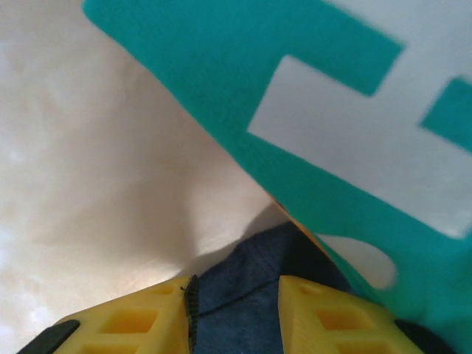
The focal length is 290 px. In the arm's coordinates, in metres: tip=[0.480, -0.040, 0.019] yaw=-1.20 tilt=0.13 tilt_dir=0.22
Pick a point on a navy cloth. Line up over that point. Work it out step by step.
Navy cloth: at (238, 318)
Going straight down, the gripper lands at: (237, 277)
Error right in the picture ≈ 0.000 m
Error up in the picture ≈ -0.017 m
Picture right, in the arm's axes = (cos(yaw), sin(yaw)) = (cos(-1.20), sin(-1.20)) = (0.362, -0.932)
Picture up, in the arm's axes = (-sin(yaw), cos(yaw)) = (0.932, 0.362)
Move = error right × picture right + error up × picture up = 0.000 × (0.362, -0.932) + (-0.017) × (0.932, 0.362) = (-0.016, -0.006) m
Goal = tip + move = (0.480, -0.040) + (-0.016, -0.006) = (0.464, -0.046) m
Length of the move = √((-0.016)² + (-0.006)²) = 0.017 m
Lined up before the move (within 0.02 m)? 0.017 < 0.02, so yes
